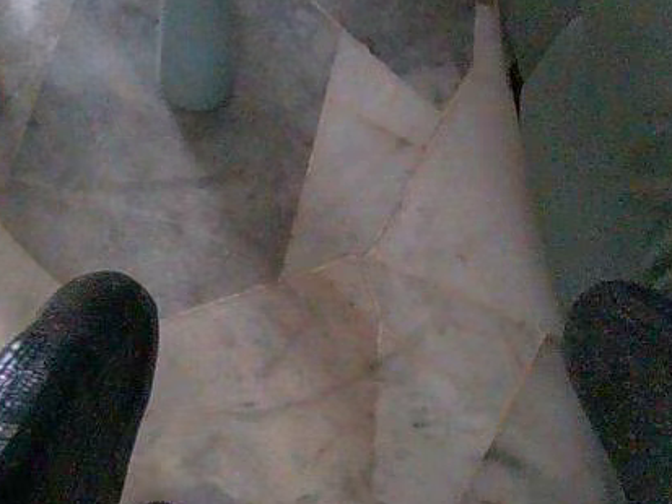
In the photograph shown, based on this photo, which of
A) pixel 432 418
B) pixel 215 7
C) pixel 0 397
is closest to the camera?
pixel 0 397

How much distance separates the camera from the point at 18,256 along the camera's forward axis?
2.262ft

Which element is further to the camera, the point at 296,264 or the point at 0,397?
the point at 296,264

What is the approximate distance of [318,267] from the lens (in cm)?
76.5

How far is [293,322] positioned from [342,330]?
0.057m

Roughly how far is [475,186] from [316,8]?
0.999 feet

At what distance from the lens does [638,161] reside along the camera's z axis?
20.71 inches

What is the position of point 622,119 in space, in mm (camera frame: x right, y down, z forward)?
(231, -107, 538)

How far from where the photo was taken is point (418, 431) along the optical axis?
2.454ft

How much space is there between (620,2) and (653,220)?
0.563ft

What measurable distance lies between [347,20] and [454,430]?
0.527 metres

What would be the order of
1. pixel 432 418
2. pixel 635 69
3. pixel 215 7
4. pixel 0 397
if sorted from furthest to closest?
pixel 432 418, pixel 215 7, pixel 635 69, pixel 0 397

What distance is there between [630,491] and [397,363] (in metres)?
0.683

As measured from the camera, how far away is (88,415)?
0.071m

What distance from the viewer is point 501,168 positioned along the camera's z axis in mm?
859

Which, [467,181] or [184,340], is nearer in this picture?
[184,340]

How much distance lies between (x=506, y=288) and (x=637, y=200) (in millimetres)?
296

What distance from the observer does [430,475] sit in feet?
2.424

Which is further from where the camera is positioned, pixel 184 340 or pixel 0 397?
pixel 184 340

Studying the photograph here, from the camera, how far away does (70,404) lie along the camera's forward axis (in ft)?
0.221

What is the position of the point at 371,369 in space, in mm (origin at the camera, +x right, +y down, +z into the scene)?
(40, 134, 751)

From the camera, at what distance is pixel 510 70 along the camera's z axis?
0.892m

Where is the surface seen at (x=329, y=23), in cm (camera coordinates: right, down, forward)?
(-0.9, -29.3, 84.7)
